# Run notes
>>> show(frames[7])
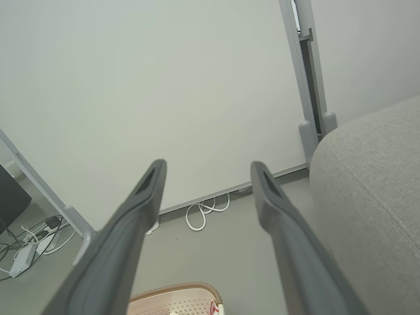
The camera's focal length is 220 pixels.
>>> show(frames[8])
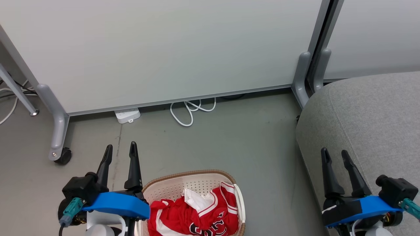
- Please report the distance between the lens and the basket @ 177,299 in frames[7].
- About 48.9 cm
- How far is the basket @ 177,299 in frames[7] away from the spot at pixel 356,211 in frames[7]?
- About 42.6 cm
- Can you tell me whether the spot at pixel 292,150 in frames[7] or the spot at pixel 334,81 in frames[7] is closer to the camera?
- The spot at pixel 334,81 in frames[7]
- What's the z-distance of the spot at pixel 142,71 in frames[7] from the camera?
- About 61.6 cm
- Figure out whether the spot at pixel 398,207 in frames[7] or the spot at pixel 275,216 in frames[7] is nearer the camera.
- The spot at pixel 275,216 in frames[7]
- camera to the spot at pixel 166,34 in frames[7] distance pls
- About 57.1 cm
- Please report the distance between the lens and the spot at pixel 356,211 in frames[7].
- About 28.5 cm
